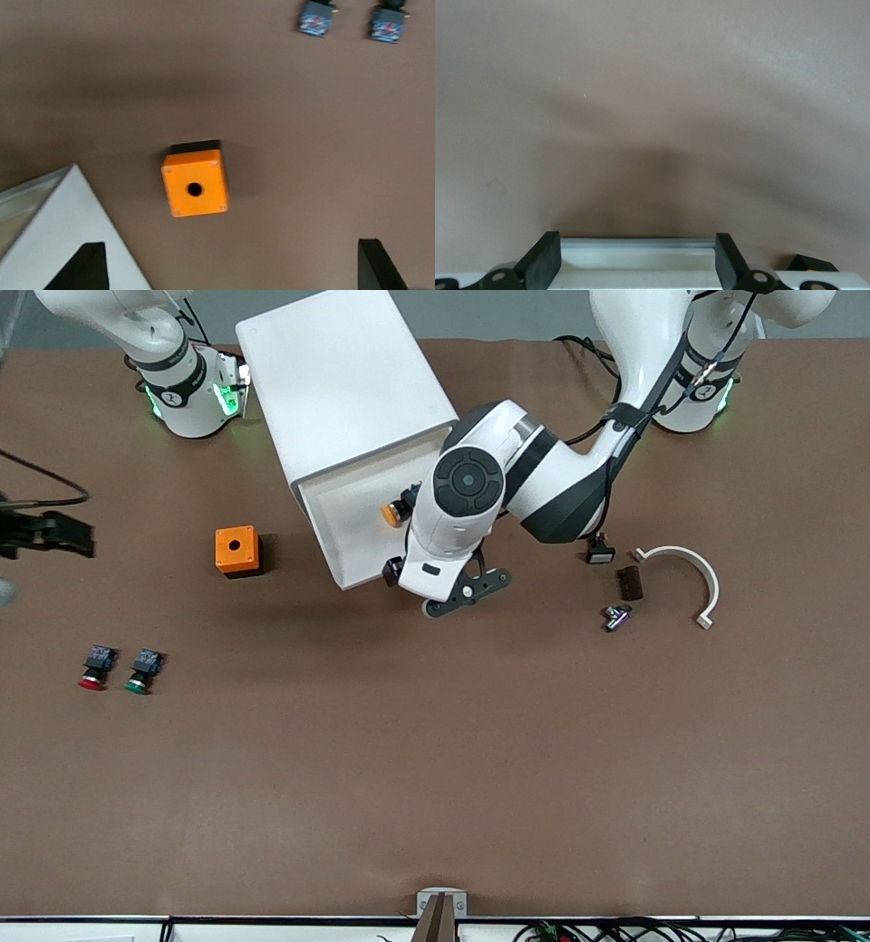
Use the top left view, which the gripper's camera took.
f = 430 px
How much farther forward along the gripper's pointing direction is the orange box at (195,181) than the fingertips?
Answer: approx. 0.383 m
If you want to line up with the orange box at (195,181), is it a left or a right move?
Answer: left
